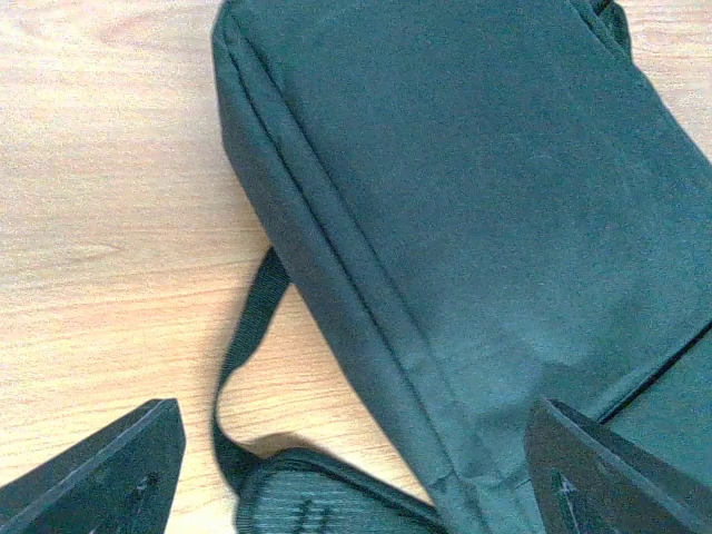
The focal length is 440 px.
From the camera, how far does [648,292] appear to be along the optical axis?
23.6 centimetres

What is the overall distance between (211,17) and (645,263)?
354 millimetres

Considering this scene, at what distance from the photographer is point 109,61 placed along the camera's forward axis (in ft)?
1.040

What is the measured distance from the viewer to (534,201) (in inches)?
9.40

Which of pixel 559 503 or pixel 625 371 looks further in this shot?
pixel 625 371

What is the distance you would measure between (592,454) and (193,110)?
32.7 centimetres

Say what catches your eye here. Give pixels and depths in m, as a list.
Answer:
- thin strap [247, 328]: 0.283 m

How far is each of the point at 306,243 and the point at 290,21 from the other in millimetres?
126

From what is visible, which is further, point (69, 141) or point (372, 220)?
point (69, 141)

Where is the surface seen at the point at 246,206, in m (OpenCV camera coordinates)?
(-0.074, -0.044, 0.307)

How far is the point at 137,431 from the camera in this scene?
0.081 meters

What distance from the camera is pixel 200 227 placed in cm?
29.7

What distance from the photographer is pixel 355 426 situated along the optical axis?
0.281m

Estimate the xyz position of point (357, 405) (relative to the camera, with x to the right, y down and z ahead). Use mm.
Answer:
(4, 89, 285)

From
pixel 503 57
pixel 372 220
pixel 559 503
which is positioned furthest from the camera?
pixel 503 57

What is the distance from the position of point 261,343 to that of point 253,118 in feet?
0.457

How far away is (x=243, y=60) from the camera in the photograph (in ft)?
0.755

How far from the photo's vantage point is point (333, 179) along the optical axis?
221 mm
